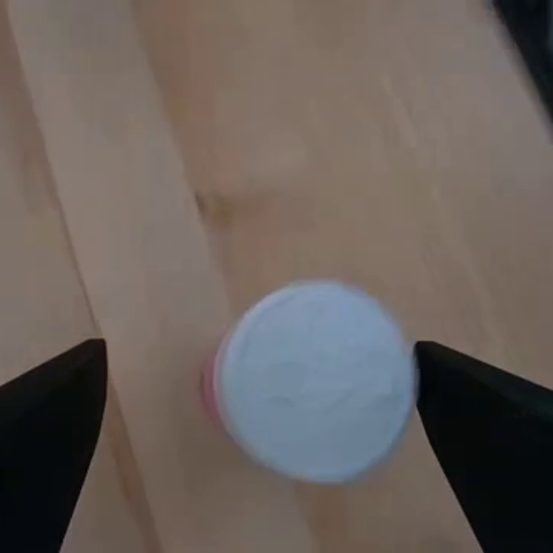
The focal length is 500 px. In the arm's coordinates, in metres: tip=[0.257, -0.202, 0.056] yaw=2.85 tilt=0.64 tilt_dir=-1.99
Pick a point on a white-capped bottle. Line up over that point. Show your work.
White-capped bottle: at (314, 381)
Going straight down, the gripper lands at: (269, 367)
Error right in the image ≈ 0.007 m
Error up in the image ≈ -0.003 m
Image right, in the arm's axes = (cos(yaw), sin(yaw)) = (cos(2.85), sin(2.85)) = (-0.958, 0.287)
Image up, in the arm's axes = (-sin(yaw), cos(yaw)) = (-0.287, -0.958)
Move = error right × image right + error up × image up = 0.007 × (-0.958, 0.287) + (-0.003) × (-0.287, -0.958) = (-0.006, 0.005) m
New position = tip + move = (0.257, -0.202) + (-0.006, 0.005) = (0.251, -0.197) m
Length of the move = √((-0.006)² + 0.005²) = 0.008 m
Already lined up (within 0.02 m)? 0.008 < 0.02, so yes
